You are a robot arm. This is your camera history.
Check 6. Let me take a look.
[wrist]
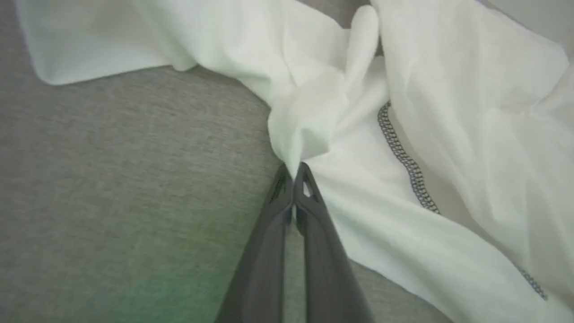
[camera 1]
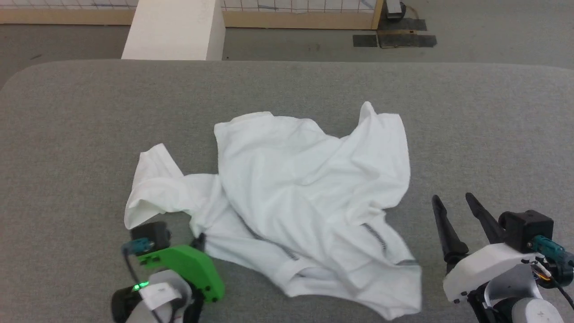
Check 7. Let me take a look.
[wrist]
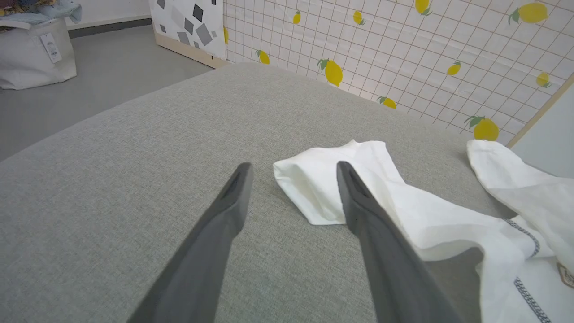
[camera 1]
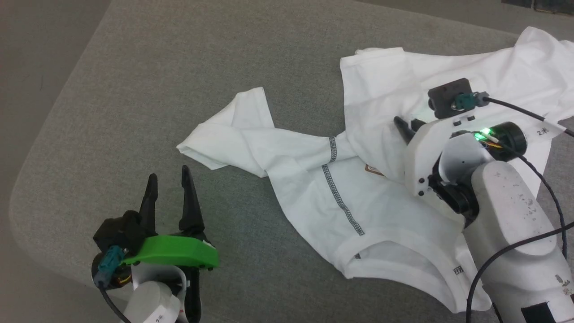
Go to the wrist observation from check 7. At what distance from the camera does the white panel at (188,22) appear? Measured from the camera, the white panel at (188,22) is 43.8 inches away.
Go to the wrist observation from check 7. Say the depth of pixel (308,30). The estimated depth of pixel (308,30) from the camera is 34.2 inches.
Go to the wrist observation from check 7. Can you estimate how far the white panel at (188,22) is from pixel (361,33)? distance from pixel (361,33) to the white panel at (188,22) is roughly 34.4 inches
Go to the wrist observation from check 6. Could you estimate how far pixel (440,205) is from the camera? Pixel (440,205) lies at roughly 5.2 inches from the camera.
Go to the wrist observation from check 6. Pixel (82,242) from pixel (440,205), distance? Pixel (82,242) and pixel (440,205) sit about 7.0 inches from each other.
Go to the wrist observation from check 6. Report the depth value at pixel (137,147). The range from the camera to pixel (137,147) is 3.5 inches.
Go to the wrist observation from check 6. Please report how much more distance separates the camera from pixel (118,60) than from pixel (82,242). The depth of pixel (118,60) exceeds that of pixel (82,242) by 0.8 inches.
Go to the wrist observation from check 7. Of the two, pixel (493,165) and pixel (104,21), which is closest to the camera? Of pixel (493,165) and pixel (104,21), the camera is closer to pixel (493,165).
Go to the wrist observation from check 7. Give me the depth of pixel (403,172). The z-distance from the camera to pixel (403,172) is 9.8 inches.
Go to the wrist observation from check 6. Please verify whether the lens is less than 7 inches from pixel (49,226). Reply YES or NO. YES.
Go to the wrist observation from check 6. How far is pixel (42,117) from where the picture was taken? From the lens, pixel (42,117) is about 3.3 inches away.
